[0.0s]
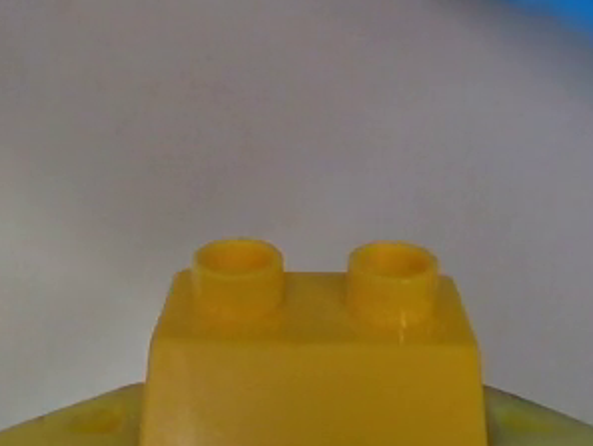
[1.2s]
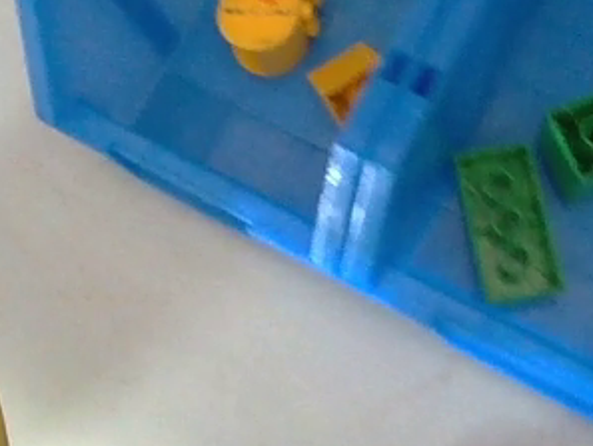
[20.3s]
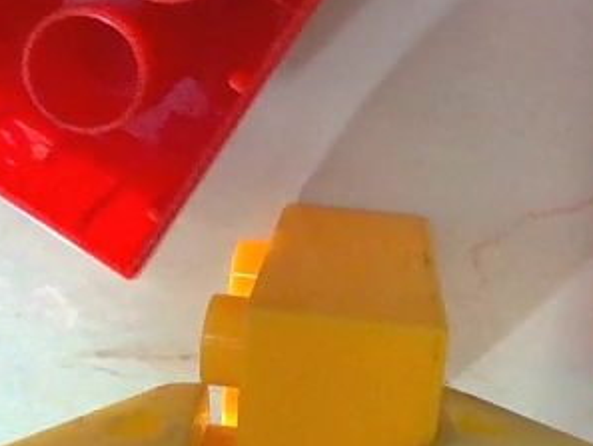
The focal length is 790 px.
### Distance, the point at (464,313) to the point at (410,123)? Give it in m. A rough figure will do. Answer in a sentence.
I get 0.03 meters.

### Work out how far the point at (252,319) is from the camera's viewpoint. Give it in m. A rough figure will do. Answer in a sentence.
That's 0.08 meters.

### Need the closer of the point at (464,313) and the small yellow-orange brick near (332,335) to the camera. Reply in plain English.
The small yellow-orange brick near (332,335), by the look of it.

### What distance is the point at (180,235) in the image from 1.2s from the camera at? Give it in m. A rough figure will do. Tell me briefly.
About 0.38 meters.

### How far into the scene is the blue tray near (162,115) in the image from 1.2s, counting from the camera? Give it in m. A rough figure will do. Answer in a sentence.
It's 0.39 meters away.

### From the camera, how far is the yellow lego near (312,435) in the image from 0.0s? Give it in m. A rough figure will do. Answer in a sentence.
I'd say 0.07 meters.

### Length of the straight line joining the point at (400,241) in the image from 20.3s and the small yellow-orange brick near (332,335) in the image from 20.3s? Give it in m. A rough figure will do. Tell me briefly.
Close to 0.02 meters.

